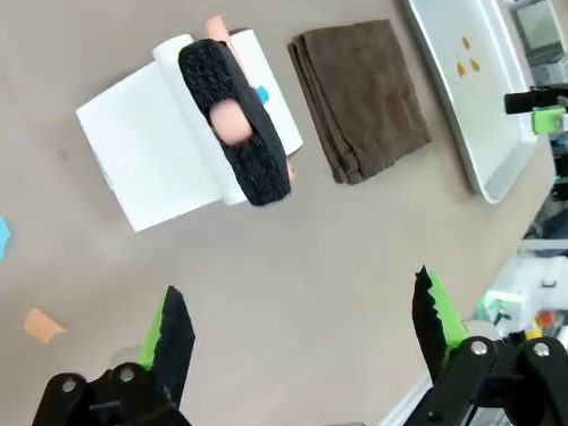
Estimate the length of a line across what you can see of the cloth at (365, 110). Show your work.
Actual size ≈ 16.7 cm
Endpoints: (337, 27), (385, 168)
Apparent size = √((385 - 337)² + (168 - 27)²) = 149 px
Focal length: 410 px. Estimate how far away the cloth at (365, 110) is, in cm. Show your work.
Depth = focal length · actual size / apparent size = 410 · 16.7 / 149 = 46.0 cm
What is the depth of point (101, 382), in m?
0.093
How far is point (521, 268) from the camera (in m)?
0.811
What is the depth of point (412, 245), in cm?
49.1
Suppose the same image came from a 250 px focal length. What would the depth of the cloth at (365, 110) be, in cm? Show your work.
Depth = focal length · actual size / apparent size = 250 · 16.7 / 149 = 28.0 cm
